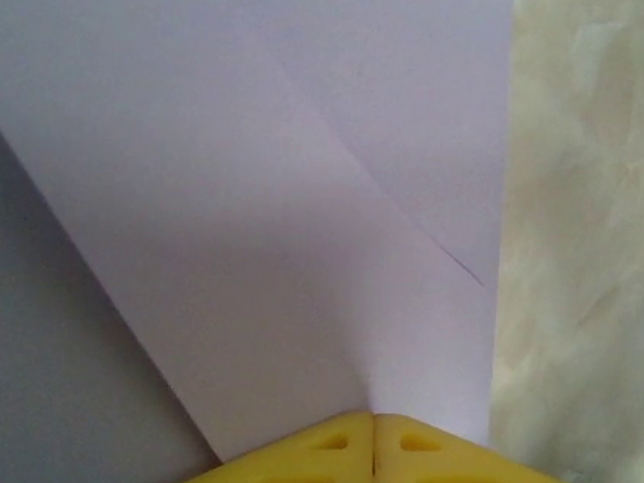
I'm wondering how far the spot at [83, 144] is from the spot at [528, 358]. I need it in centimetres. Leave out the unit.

10.0

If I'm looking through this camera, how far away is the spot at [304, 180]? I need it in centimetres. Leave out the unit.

7.8

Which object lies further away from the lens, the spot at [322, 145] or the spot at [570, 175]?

spot at [570, 175]

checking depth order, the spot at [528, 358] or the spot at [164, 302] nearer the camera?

spot at [164, 302]

